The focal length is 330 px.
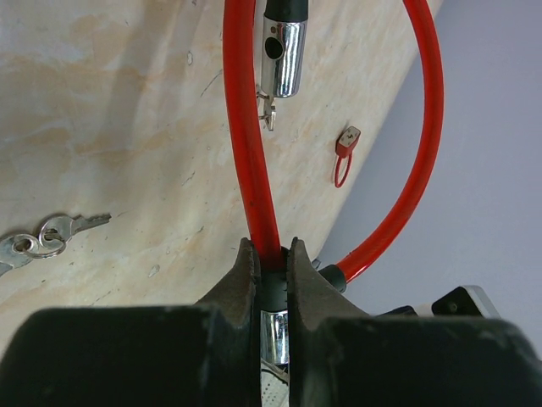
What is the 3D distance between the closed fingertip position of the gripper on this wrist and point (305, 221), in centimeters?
36.3

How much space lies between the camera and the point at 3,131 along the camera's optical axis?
100 mm

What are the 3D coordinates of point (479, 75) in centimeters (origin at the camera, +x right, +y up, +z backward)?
(41.3, 26.0, -66.1)

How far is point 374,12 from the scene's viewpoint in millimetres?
332

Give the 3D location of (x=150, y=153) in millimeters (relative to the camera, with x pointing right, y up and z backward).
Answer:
(-60, 24, -157)

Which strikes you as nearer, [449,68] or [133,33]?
[133,33]

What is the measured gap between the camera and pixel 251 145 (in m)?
0.122

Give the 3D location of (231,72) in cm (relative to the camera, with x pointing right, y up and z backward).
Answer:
(-1.6, 4.7, -11.9)

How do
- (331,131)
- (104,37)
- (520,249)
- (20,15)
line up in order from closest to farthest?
1. (20,15)
2. (104,37)
3. (331,131)
4. (520,249)

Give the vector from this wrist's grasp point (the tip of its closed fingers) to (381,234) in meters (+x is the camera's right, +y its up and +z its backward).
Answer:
(0.054, 0.003, -0.023)

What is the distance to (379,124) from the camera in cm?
66.6

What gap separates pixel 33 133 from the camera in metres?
0.107

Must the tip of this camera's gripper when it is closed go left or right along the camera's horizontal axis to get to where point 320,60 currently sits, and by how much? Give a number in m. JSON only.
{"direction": "right", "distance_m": 0.037}

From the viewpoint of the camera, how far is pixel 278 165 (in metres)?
0.304

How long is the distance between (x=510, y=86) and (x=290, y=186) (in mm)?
567

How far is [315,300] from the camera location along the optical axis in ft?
0.266

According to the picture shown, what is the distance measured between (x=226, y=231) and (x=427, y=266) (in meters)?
0.613

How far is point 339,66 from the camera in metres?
0.318

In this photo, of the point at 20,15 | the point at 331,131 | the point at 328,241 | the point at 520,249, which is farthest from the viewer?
the point at 328,241

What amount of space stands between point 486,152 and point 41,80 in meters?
0.764

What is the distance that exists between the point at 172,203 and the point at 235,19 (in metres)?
0.110

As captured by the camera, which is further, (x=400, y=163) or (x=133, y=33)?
(x=400, y=163)

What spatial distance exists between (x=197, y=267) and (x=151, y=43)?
0.174 meters

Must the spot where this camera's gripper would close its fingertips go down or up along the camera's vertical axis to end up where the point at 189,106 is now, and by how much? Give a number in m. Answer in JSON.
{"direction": "up", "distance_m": 0.068}

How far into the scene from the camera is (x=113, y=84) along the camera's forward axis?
0.124m

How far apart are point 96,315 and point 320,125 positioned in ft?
1.113

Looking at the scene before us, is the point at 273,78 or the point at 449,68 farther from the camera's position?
the point at 449,68
